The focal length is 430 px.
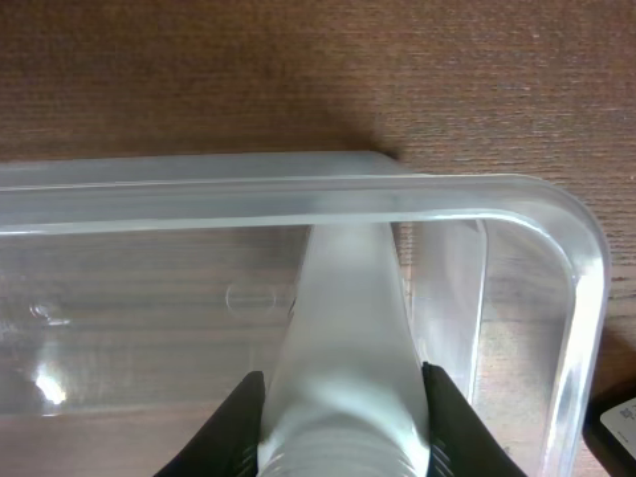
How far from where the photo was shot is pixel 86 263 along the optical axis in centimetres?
17.3

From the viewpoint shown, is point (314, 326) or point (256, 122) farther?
point (256, 122)

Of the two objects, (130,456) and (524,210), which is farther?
(130,456)

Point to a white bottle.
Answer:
(347,312)

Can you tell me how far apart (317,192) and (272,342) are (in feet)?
0.44

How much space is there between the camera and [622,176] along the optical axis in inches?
6.75

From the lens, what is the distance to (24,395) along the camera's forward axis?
19.4cm

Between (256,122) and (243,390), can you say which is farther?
(256,122)

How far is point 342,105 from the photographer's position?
15.7cm

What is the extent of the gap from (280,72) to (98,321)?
0.13 m

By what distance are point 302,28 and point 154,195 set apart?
0.11 meters

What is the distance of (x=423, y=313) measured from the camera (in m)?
0.18

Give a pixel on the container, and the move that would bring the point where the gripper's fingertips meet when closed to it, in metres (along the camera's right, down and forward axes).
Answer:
(235, 199), offset (-0.014, -0.041, -0.029)

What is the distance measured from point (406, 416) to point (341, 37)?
0.13 meters

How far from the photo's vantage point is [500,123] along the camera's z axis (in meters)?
0.16

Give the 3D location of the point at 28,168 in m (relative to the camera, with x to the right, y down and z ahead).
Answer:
(-0.107, -0.026, 0.159)

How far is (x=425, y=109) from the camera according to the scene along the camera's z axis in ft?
0.52

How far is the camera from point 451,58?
15.3 centimetres

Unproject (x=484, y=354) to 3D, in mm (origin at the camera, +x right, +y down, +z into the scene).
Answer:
(77, 54, 198)
